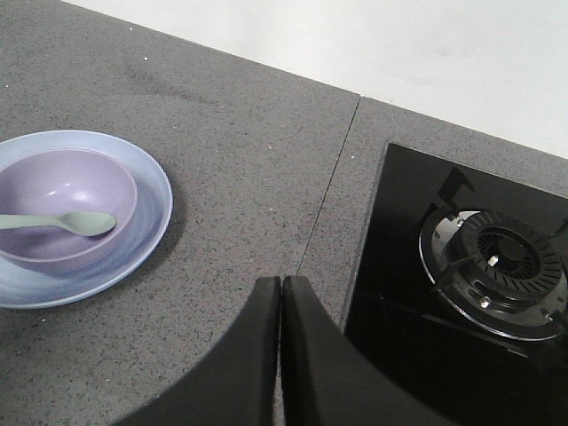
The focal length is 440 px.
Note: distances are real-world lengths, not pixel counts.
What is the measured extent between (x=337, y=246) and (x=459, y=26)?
0.340m

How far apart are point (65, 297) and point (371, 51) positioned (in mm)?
505

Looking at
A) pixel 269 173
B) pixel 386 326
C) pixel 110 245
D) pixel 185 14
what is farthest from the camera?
pixel 185 14

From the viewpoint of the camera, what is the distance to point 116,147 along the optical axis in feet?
1.641

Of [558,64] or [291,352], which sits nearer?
[291,352]

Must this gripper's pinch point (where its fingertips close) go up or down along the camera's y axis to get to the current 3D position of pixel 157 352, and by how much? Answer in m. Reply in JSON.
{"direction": "down", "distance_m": 0.101}

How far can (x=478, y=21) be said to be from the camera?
0.569 m

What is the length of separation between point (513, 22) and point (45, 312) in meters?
0.610

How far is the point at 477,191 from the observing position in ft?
1.788

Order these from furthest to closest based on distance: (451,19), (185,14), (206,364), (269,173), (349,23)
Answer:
(185,14)
(349,23)
(451,19)
(269,173)
(206,364)

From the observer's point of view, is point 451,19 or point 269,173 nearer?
point 269,173

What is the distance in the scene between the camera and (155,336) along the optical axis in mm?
381

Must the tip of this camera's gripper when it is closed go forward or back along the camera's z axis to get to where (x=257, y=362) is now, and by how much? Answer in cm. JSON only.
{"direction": "back", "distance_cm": 4.4}

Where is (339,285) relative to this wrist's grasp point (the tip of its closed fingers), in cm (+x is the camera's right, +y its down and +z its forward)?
(5.9, 5.9, 32.5)

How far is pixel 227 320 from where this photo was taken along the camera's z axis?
400 mm

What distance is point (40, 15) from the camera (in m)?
0.711

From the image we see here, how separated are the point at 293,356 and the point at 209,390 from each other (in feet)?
0.082

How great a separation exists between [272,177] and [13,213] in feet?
0.887

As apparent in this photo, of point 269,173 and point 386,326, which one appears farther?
point 269,173

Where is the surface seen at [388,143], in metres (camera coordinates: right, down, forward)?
(0.150, -0.074, 0.617)

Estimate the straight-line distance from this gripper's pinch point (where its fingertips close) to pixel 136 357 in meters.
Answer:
0.293

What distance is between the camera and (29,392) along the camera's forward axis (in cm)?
33.9

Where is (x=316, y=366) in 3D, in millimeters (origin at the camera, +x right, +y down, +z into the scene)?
(6, 29, 75)

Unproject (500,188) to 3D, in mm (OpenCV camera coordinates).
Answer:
(281, -10, 570)

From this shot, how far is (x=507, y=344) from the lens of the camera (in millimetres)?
418

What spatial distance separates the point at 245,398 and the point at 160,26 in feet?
2.476

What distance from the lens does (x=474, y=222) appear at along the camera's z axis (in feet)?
1.569
